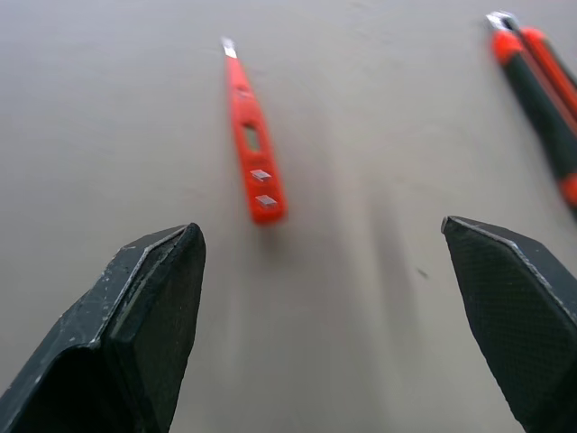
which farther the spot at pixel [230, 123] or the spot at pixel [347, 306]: The spot at pixel [230, 123]
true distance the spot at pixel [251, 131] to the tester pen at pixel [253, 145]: 0.008 m
